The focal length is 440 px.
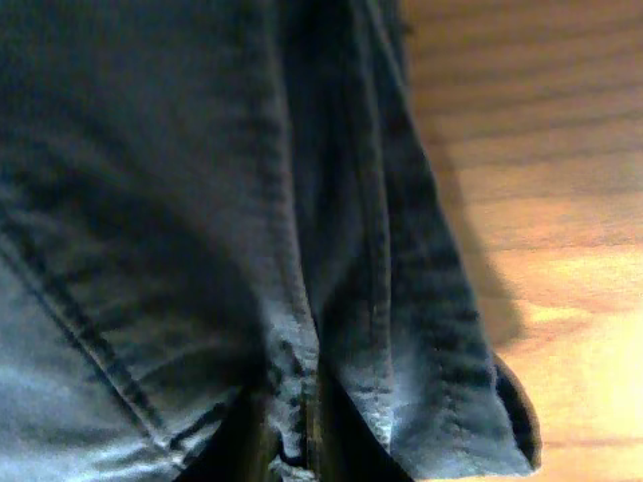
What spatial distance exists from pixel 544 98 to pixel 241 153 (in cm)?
5.3

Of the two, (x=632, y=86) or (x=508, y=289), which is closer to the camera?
(x=632, y=86)

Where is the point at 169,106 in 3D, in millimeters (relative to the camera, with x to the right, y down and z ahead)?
(-27, -23, 74)

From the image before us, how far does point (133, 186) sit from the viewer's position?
0.081 meters

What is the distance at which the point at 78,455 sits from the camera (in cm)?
11.2

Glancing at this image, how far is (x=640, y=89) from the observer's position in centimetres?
7.6

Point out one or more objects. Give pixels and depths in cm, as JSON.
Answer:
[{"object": "denim", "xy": [131, 201], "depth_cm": 8.2}]

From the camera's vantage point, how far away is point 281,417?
103 mm

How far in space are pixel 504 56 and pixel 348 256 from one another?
4.4cm

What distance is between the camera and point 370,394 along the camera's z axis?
108mm

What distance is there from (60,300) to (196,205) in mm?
38

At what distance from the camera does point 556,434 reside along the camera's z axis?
125mm

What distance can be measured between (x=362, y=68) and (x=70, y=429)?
11.1cm

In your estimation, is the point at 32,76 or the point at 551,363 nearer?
the point at 32,76

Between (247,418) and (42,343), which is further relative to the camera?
(42,343)

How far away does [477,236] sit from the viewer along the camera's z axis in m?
0.089

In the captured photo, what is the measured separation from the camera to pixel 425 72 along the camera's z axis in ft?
0.235

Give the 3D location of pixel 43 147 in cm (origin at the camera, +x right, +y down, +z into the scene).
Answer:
(-5.1, -1.7, 7.5)
